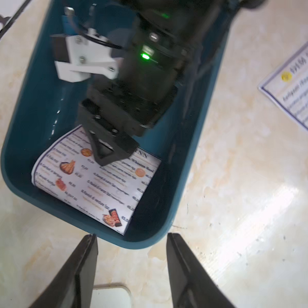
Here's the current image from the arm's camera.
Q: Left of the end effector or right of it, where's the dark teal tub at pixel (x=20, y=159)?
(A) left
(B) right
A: (A) left
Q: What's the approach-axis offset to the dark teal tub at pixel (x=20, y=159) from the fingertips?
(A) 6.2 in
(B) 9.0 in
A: (A) 6.2 in
